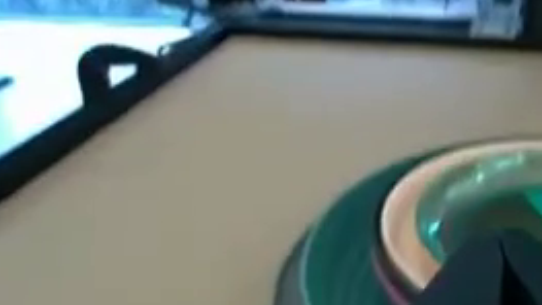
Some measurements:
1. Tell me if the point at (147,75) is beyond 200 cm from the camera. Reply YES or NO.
NO
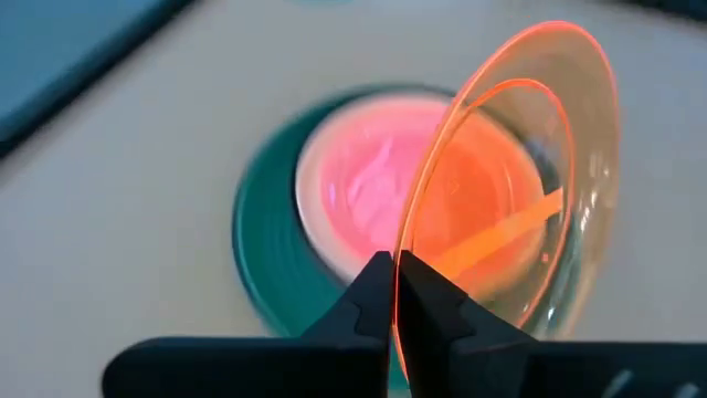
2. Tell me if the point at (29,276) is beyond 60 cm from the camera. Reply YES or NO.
NO
